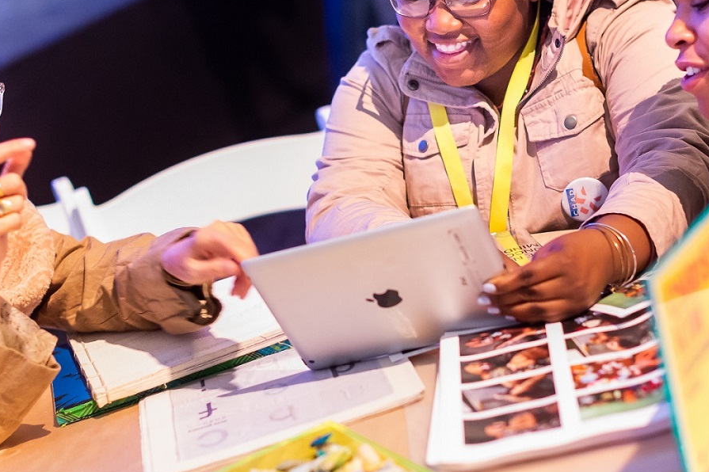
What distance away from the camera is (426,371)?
1.33 meters

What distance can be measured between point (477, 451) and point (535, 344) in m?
0.24

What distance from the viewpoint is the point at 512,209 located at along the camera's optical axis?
5.97ft

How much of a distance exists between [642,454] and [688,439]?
22 cm

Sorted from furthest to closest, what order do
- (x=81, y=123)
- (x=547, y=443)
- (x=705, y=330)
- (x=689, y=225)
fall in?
(x=81, y=123) > (x=689, y=225) > (x=547, y=443) > (x=705, y=330)

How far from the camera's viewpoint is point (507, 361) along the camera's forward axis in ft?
4.08

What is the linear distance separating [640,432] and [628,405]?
0.04m

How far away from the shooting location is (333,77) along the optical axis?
4.13 meters

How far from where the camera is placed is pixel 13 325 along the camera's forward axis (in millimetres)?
1422

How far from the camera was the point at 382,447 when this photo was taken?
110 centimetres

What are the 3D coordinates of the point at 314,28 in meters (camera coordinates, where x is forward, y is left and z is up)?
(4.09, 0.16, 0.83)

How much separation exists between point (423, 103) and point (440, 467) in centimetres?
92

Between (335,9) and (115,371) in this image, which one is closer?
(115,371)

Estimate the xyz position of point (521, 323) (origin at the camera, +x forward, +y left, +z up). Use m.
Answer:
(1.34, -0.22, -0.11)

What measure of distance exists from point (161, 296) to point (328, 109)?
2.46ft

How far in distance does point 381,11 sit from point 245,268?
9.70ft

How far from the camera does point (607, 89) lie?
5.72ft

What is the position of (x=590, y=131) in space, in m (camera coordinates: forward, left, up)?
(1.75, -0.40, 0.18)

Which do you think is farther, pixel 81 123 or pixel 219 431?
pixel 81 123

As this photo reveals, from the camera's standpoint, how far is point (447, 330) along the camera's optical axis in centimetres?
140

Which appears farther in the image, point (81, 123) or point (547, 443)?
point (81, 123)

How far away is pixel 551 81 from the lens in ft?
5.83

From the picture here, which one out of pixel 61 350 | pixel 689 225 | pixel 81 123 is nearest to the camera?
pixel 689 225
